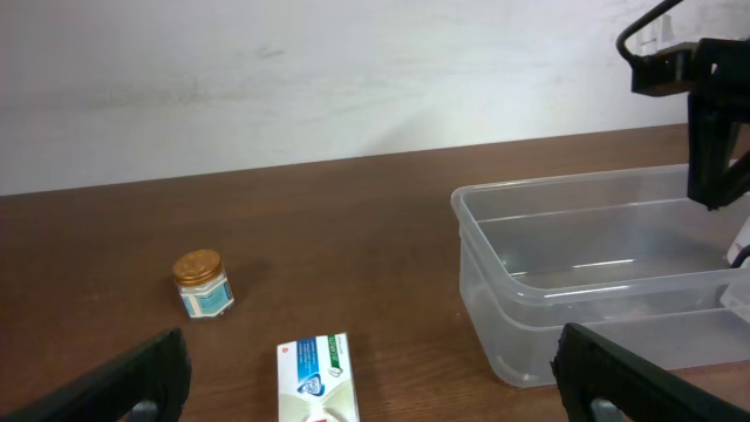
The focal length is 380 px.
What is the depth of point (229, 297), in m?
0.342
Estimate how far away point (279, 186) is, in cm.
55.6
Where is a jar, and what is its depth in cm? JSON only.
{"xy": [202, 280], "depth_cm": 31.7}
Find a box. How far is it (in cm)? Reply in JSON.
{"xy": [316, 380], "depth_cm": 24.9}
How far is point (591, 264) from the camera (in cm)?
35.2
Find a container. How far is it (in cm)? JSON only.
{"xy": [594, 250], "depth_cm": 34.4}
